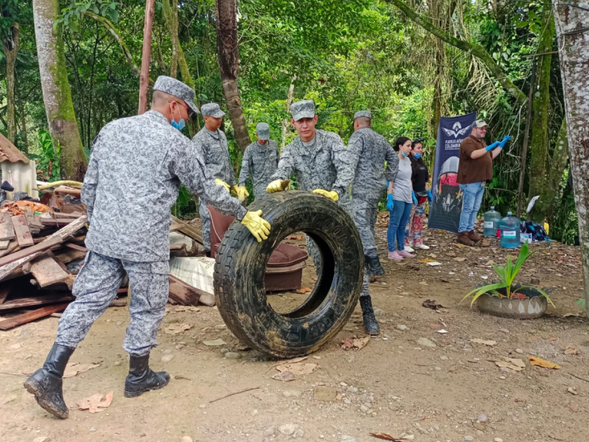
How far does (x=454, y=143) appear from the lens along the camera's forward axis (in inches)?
346

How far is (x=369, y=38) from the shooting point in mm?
13422

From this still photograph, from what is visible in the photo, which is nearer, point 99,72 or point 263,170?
point 263,170

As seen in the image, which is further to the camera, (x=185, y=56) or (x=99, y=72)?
(x=99, y=72)

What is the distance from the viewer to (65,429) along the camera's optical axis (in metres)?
2.73

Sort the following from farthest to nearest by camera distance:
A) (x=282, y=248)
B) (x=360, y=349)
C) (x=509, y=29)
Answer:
(x=509, y=29)
(x=282, y=248)
(x=360, y=349)

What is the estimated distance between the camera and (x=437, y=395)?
2987mm

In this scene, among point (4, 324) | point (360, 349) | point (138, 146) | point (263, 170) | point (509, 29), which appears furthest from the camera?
point (509, 29)

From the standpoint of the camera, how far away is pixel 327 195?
12.9 ft

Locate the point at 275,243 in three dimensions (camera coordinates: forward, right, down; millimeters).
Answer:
(3466, -135, 158)

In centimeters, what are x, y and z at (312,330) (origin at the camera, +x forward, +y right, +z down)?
(358, 13, 80)

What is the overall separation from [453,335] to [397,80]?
8584 millimetres

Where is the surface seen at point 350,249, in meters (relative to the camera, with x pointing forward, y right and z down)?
(3.86, 0.44, 0.22)

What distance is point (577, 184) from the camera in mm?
3974

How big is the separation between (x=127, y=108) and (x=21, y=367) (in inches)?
476

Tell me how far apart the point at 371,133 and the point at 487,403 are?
11.5 feet

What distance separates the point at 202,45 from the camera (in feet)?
38.7

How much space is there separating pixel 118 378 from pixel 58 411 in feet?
1.99

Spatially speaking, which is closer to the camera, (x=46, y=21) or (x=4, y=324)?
(x=4, y=324)

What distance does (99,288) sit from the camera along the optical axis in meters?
3.02

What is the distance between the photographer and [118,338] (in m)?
4.21

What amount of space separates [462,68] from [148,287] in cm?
933

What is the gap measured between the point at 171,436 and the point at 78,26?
6420 mm
